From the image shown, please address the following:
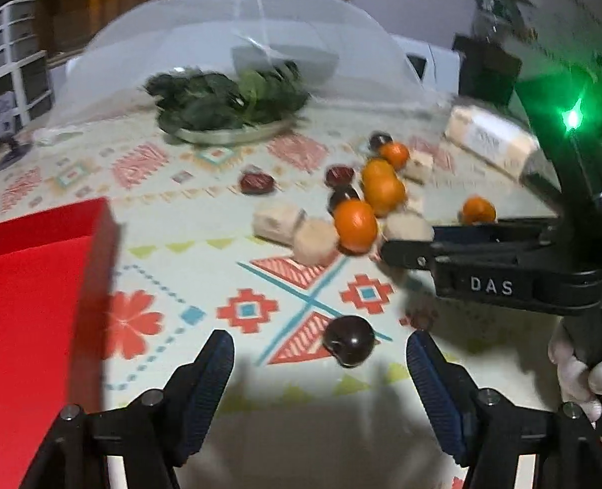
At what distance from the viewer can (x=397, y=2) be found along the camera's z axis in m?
1.120

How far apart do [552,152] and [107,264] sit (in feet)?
0.853

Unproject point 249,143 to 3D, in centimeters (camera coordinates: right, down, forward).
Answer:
(-6.1, -11.8, 34.4)

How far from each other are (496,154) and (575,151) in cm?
34.5

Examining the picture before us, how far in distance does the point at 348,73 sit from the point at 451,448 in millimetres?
519

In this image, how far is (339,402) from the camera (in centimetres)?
14.5

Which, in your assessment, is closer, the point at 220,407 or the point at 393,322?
the point at 220,407

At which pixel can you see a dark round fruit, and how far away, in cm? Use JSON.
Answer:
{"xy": [349, 340], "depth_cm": 15.0}

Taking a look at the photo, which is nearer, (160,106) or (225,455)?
(225,455)

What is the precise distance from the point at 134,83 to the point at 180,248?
1.323 feet

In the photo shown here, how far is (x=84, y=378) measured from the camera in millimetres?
117

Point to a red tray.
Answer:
(7, 309)

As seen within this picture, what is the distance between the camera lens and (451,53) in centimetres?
87.3

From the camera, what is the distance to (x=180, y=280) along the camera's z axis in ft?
0.636

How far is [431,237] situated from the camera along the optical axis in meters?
0.210

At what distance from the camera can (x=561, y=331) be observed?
0.389 feet

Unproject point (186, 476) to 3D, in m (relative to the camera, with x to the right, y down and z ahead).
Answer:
(-0.057, 0.108, 0.108)

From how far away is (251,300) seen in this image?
0.188 metres

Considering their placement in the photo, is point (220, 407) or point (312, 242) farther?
point (312, 242)
